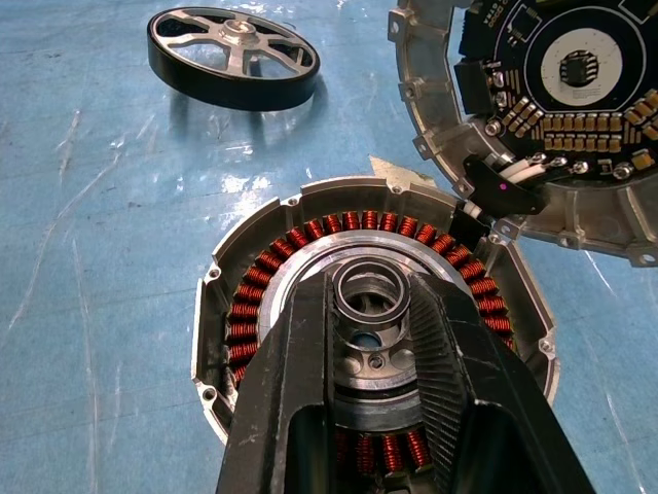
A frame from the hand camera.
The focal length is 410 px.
Question: Tell me how far into the scene the motor housing at [370, 330] sits, measured from the camera. Answer in centimeters.
Answer: That's 9.9 centimetres.

Question: The motor housing at [370, 330] is how far from the spot at pixel [67, 292]? Answer in centimeters.
Answer: Estimated: 11.6 centimetres.

Question: Camera distance of the spot at pixel [594, 128]? Answer in centimeters.
Answer: Maybe 9.0 centimetres.

Question: Tell me the distance between the spot at pixel [238, 359] and the spot at pixel [214, 176]. Answer in centimeters.
Answer: The distance is about 10.3 centimetres.

Question: Estimate the real-world distance between the spot at pixel [251, 412] and the spot at pixel [28, 141]. Answer in centimeters.
Answer: roughly 21.1 centimetres

